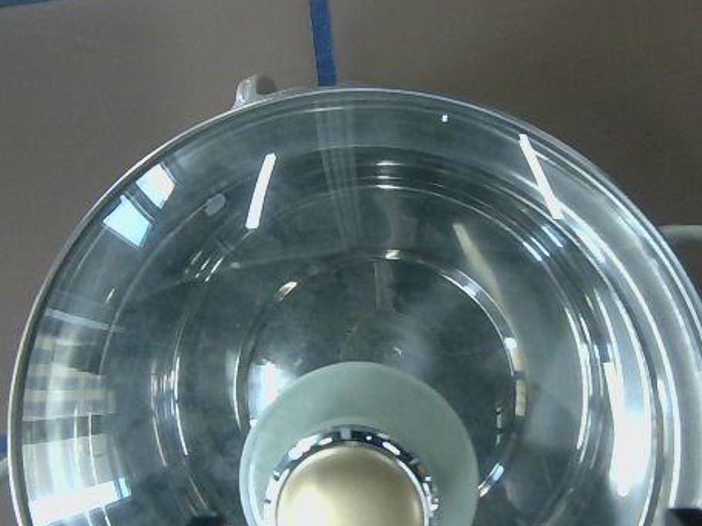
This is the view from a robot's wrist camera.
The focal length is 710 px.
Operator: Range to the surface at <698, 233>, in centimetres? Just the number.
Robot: 24.3
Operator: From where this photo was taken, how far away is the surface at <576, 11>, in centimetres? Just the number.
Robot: 35.6
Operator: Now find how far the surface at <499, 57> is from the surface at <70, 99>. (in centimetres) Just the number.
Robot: 22.8
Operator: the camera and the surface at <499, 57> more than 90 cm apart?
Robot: no
